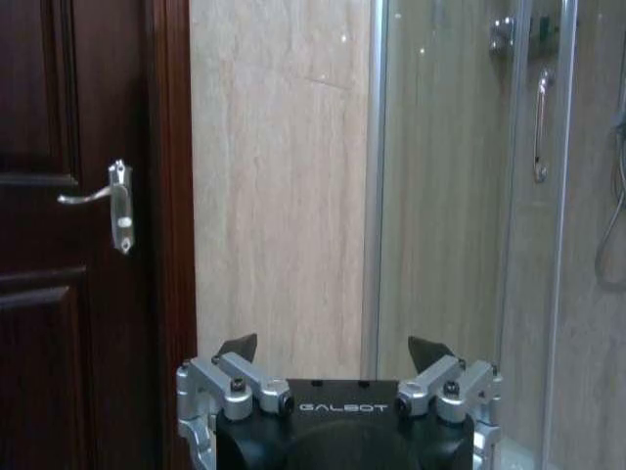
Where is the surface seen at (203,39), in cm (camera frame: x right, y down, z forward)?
(-23.0, -30.2, 64.0)

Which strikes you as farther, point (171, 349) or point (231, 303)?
point (231, 303)

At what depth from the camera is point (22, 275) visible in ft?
1.94

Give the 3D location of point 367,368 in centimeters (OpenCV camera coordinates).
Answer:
(14.6, 28.6, 92.9)

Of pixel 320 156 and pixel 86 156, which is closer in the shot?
pixel 86 156

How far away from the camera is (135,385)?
0.70m

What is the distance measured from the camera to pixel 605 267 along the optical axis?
1.11 meters

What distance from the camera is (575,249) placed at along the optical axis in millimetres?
1180

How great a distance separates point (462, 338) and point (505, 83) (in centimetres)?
40.9

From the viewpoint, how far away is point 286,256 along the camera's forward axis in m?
0.78

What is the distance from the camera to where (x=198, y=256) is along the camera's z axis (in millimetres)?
665

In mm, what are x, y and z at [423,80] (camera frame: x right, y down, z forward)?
(259, -291, 777)

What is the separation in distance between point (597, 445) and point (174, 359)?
4.738ft

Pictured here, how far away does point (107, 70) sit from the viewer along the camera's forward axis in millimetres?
626

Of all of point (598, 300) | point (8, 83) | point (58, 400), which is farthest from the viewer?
point (598, 300)

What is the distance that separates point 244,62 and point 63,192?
1.337 ft

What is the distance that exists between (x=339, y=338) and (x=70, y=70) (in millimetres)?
760

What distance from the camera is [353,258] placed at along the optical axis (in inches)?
35.37

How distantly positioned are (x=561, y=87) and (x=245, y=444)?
27.50 inches

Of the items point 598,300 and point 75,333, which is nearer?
point 75,333

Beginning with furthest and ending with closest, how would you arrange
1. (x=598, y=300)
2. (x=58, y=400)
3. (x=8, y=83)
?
1. (x=598, y=300)
2. (x=58, y=400)
3. (x=8, y=83)

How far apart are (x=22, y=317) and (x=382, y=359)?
0.82 meters

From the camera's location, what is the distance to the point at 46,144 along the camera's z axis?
593mm
